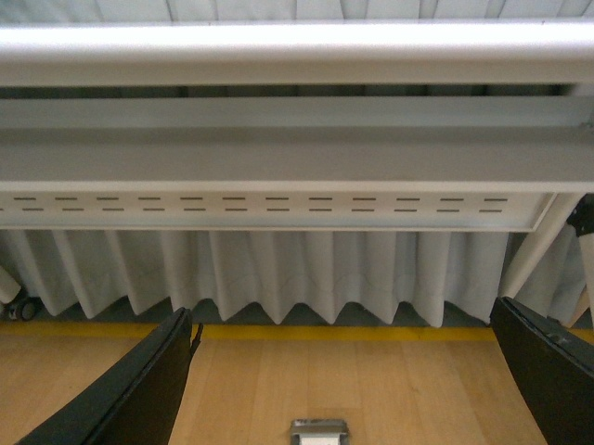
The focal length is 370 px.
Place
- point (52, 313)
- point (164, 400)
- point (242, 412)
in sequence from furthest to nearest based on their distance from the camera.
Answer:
1. point (52, 313)
2. point (242, 412)
3. point (164, 400)

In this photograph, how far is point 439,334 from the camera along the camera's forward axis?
0.860 m

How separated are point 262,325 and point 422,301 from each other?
40.1 centimetres

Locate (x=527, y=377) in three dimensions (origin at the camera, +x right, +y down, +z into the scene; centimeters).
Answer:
(5.4, 3.5, 8.6)

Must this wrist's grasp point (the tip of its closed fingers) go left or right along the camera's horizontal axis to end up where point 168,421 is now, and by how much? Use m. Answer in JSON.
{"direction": "left", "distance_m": 0.039}

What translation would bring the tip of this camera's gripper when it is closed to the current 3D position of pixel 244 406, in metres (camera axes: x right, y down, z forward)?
(-0.112, 0.332, 0.624)

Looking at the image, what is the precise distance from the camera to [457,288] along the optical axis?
93.0cm

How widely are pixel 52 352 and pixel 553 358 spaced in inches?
39.24

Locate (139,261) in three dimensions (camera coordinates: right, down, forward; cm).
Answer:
(-39.9, 8.9, 93.3)

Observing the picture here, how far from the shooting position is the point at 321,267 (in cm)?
86.7

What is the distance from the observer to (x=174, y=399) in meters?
0.089

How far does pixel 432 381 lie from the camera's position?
29.97 inches

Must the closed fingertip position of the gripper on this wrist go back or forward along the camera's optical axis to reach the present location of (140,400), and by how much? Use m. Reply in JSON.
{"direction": "back", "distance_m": 0.024}

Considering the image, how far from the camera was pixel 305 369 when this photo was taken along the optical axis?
2.585ft

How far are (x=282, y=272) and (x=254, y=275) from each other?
0.079m

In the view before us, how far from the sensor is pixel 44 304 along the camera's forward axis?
3.139ft

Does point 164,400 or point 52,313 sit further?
point 52,313

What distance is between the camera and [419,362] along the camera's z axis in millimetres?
796

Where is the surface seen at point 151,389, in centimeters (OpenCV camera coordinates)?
(-3.2, 3.6, 8.0)

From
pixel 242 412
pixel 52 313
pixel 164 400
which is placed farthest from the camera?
pixel 52 313

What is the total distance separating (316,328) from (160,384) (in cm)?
82.6

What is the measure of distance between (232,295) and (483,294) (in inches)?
23.90

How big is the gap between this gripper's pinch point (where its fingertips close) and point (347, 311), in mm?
863

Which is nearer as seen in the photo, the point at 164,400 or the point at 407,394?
the point at 164,400

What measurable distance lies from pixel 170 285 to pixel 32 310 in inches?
14.59

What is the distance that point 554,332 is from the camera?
0.080m
